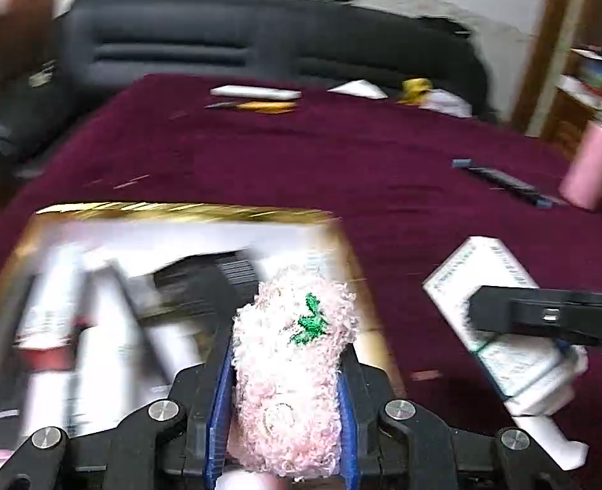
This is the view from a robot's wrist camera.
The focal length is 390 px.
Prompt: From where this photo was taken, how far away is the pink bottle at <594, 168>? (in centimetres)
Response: 47cm

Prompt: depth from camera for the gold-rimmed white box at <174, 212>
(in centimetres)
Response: 27cm

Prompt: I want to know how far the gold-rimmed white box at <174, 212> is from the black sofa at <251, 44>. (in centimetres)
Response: 121cm

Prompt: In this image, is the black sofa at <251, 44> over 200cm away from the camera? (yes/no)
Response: no

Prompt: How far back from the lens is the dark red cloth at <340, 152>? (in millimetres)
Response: 469mm

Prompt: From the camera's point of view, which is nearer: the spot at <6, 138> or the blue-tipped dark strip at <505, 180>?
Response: the blue-tipped dark strip at <505, 180>

